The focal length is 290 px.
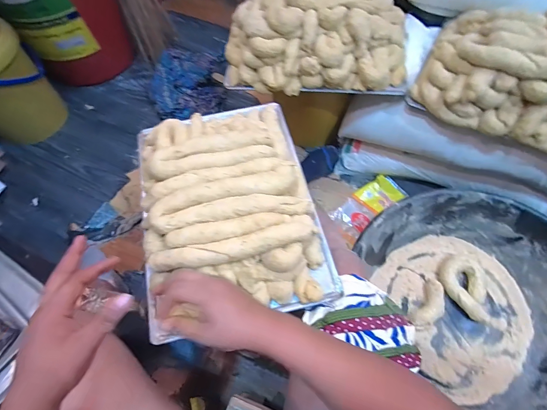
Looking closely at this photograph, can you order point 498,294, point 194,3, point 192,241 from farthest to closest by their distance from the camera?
point 194,3 → point 498,294 → point 192,241

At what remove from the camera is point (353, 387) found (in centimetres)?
29.8

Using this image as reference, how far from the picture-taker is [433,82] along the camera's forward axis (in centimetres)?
65.8

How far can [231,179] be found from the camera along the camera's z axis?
1.609ft

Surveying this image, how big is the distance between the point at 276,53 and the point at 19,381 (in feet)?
2.27

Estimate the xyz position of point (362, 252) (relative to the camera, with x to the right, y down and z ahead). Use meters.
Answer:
(0.218, 0.116, 0.717)

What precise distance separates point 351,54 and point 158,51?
77.3 centimetres

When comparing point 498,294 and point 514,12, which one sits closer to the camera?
point 514,12

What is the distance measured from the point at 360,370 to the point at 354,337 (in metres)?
0.15

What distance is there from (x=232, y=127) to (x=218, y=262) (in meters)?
0.27

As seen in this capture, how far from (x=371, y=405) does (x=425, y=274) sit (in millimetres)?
596

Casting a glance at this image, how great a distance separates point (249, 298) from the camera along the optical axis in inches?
12.86

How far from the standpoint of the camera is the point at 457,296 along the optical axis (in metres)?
0.75

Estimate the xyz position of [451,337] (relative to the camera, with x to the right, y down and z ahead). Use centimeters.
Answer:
(44.1, 33.0, 72.9)

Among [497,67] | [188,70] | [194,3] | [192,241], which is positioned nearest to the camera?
[192,241]

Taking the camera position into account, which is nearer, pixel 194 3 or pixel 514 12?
pixel 514 12

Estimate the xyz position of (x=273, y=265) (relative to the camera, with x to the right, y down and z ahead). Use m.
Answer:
(0.000, 0.096, 0.465)

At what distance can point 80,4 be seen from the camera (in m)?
1.02

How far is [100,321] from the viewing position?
276mm

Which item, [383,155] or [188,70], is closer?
[383,155]

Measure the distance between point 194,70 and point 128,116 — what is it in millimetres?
308

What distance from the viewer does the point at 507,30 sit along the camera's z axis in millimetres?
578

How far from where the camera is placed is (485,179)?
80.3 cm
